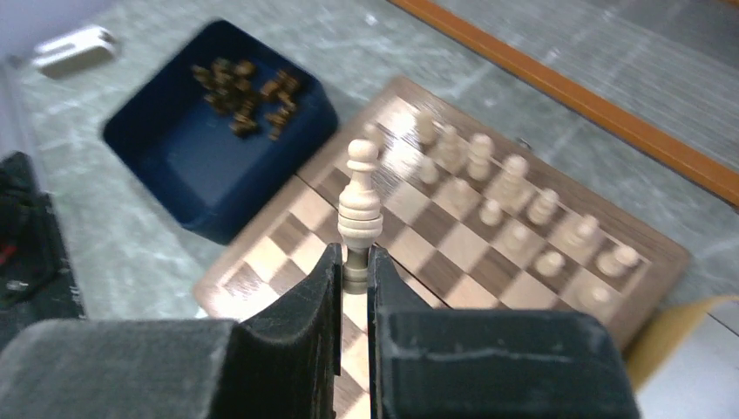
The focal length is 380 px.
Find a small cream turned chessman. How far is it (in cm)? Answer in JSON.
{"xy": [360, 217], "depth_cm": 13.6}
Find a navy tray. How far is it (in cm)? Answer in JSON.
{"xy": [213, 174], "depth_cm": 41.1}
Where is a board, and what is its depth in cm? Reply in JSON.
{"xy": [455, 265], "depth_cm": 30.1}
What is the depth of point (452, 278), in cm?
29.7
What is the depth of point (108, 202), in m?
0.43
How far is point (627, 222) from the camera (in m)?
0.29
